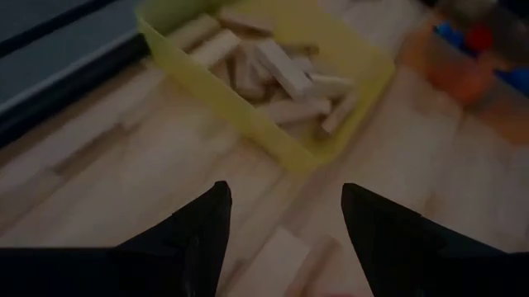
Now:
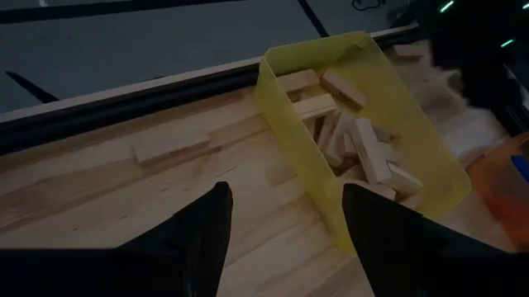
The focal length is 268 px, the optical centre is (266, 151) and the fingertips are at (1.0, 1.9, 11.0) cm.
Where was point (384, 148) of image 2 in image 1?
[300, 63]
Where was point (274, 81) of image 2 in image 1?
[163, 42]
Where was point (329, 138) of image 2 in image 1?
[243, 74]
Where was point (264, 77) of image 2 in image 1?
[154, 41]
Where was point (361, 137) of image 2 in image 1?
[270, 60]
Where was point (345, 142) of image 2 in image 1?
[258, 71]
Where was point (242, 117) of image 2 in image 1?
[152, 86]
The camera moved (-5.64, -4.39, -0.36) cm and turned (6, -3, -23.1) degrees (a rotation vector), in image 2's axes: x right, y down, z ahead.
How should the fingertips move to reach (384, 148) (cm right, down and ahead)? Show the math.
In image 1: (300, 63)
Lens distortion: small
With the camera's turn undone = (300, 63) rotated by (-6, 3, 23.1) degrees = (339, 114)
Disparity in x = 339 - 384 = -45 px
Pixels from centre = 339 - 266 = 73 px
Depth = (focal length × move right - pixels from centre × move ahead) / disparity = (268 × (-5.64) - 73 × (-0.36)) / (-45) = (-1511.52 - (-26.28)) / (-45) = -1485.24 / (-45) = 33.0 cm
Right of the camera = (x - centre x) × depth / focal length = (384 - 266) × 33.0 / 268 = 14.5 cm
Down from the camera = (y - centre y) × depth / focal length = (148 - 151) × 33.0 / 268 = -0.4 cm
Offset = (right, down, depth) - fingertips = (14.5, -0.4, 33.0) - (1.0, 1.9, 11.0) = (13.5, -2.3, 22.0) cm
Is that point where the fingertips would close? no
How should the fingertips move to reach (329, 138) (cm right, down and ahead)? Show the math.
In image 1: (243, 74)
Lens distortion: small
With the camera's turn undone = (243, 74) rotated by (-6, 3, 23.1) degrees = (283, 103)
Disparity in x = 283 - 329 = -46 px
Pixels from centre = 283 - 266 = 17 px
Depth = (focal length × move right - pixels from centre × move ahead) / disparity = (268 × (-5.64) - 17 × (-0.36)) / (-46) = (-1511.52 - (-6.12)) / (-46) = -1505.4 / (-46) = 32.7 cm
Right of the camera = (x - centre x) × depth / focal length = (329 - 266) × 32.7 / 268 = 7.7 cm
Down from the camera = (y - centre y) × depth / focal length = (138 - 151) × 32.7 / 268 = -1.6 cm
Offset = (right, down, depth) - fingertips = (7.7, -1.6, 32.7) - (1.0, 1.9, 11.0) = (6.7, -3.5, 21.7) cm
Is that point where the fingertips would close? no
